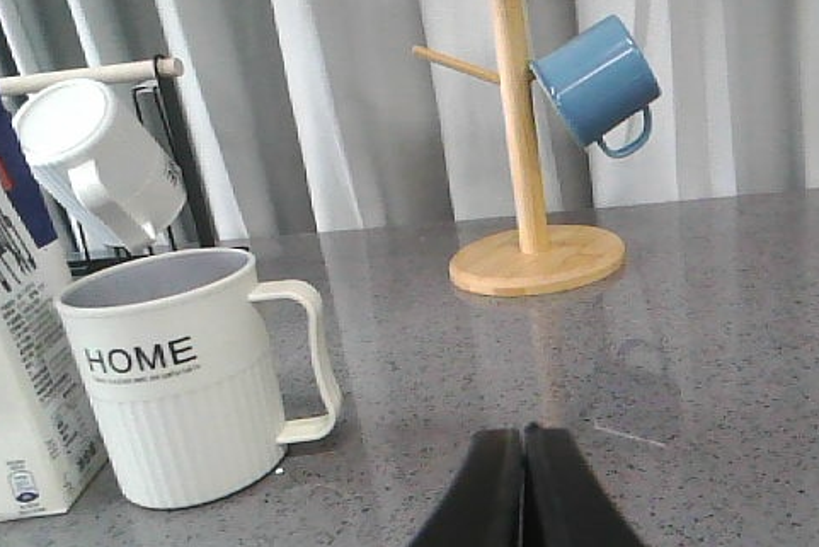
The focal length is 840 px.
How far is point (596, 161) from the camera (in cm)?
74.8
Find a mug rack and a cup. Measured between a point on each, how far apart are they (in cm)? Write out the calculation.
Mug rack: at (152, 77), depth ≈ 61.3 cm
Cup: at (167, 333), depth ≈ 34.2 cm
Difference across the image ≈ 21.0 cm
Depth difference = 61.3 - 34.2 = 27.1 cm
Straight-line distance = sqrt(difference across the image^2 + depth difference^2) = sqrt(21.0^2 + 27.1^2) = 34.3 cm
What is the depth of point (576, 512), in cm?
8.9
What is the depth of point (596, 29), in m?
0.57
